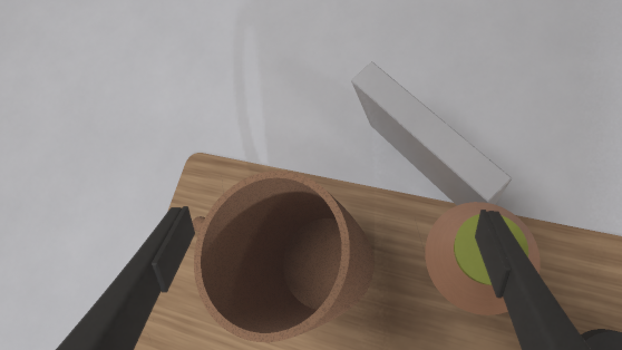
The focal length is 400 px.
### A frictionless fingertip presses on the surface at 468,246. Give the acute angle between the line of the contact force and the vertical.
Approximately 0 degrees

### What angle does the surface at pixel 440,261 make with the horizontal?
Approximately 63 degrees

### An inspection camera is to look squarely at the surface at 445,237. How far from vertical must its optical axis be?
Approximately 62 degrees

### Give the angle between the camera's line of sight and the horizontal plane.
Approximately 67 degrees

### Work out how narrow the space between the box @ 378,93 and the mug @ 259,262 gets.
Approximately 6.6cm

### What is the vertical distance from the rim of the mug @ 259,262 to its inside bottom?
Approximately 12.1cm

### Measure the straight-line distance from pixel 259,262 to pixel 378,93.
Approximately 15.8cm

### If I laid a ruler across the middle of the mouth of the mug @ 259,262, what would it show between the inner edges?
Approximately 8.6cm

